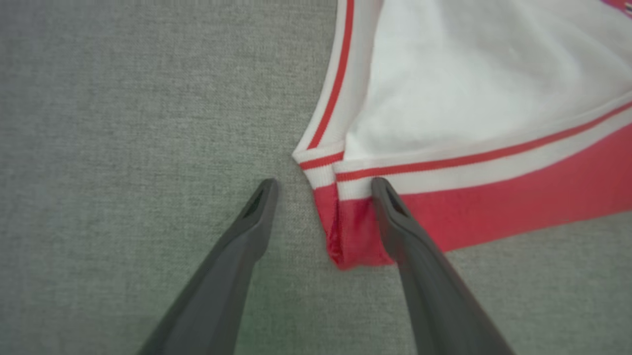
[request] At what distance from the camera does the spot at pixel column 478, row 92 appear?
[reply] 4.3 inches from the camera.
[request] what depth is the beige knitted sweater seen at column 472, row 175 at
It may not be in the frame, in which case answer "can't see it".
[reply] can't see it
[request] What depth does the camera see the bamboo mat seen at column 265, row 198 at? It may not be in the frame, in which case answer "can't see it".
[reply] can't see it
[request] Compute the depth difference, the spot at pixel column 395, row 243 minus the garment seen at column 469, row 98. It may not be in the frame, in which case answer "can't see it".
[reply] Estimated -1.2 inches.
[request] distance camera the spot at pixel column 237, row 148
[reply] Depth: 4.0 inches.
